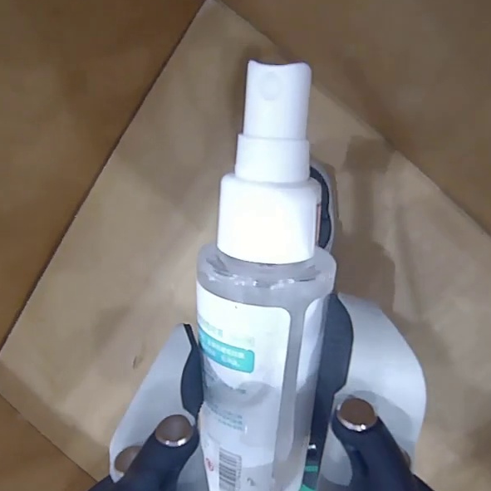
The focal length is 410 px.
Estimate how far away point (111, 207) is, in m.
0.177
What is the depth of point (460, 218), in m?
0.148
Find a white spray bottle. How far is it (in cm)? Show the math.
Location: (265, 281)
Edges: (198, 278), (327, 298)
Size in pixels = √((327 − 198)² + (298 − 278)²) = 131 px
Physical size ≈ 3.2 cm
Distance = focal length × physical size / size in pixels = 410 × 3.2 / 131 = 10.0 cm
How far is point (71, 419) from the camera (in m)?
0.207
